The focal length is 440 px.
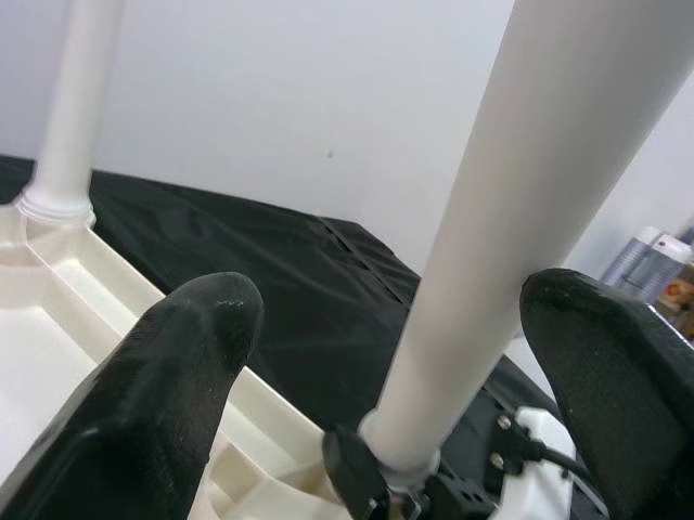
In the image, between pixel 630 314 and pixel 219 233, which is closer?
pixel 630 314

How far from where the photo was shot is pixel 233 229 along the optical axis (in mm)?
652

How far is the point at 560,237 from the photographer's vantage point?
95 mm

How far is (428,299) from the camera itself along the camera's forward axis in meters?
0.118

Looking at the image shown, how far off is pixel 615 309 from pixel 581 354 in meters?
0.011

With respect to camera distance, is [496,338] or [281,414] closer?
[496,338]

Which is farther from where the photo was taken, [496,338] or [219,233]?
[219,233]

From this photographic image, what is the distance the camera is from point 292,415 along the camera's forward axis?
1.000 ft

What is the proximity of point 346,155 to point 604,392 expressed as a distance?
0.716 meters

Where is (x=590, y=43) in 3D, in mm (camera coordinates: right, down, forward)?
(43, -38, 78)

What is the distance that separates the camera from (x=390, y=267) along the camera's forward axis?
2.811 ft

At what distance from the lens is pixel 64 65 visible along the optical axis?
32.5 centimetres

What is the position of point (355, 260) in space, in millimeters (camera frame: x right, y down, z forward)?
(9, 3, 822)

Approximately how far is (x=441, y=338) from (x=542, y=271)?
34 mm

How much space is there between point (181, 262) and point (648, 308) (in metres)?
0.519

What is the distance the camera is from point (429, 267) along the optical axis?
11.8 cm

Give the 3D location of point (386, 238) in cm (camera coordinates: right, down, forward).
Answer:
(7.0, -3.9, 85.3)

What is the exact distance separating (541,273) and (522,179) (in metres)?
0.021

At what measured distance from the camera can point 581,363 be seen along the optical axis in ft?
0.257

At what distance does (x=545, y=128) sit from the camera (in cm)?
8.6

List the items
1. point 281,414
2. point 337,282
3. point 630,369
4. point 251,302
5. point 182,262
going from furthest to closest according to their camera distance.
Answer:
1. point 337,282
2. point 182,262
3. point 281,414
4. point 251,302
5. point 630,369

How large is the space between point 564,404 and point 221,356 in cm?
6.4

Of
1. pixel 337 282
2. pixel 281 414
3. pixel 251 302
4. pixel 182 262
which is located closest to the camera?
pixel 251 302
